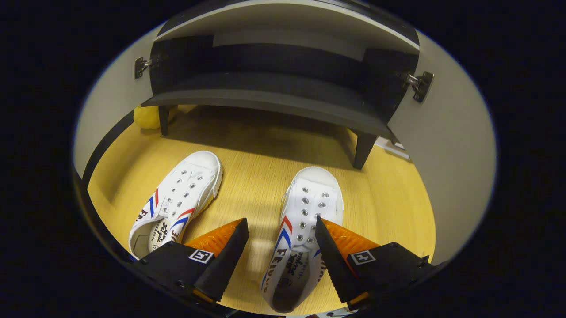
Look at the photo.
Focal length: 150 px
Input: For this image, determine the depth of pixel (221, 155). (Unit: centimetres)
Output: 24.4cm.
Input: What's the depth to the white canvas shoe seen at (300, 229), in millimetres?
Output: 139mm.
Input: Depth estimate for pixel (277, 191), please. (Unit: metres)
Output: 0.215m.
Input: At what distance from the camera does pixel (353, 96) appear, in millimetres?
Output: 247mm.
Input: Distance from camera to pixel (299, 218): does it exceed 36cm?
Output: No.
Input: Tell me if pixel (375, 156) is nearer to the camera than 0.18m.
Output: No.
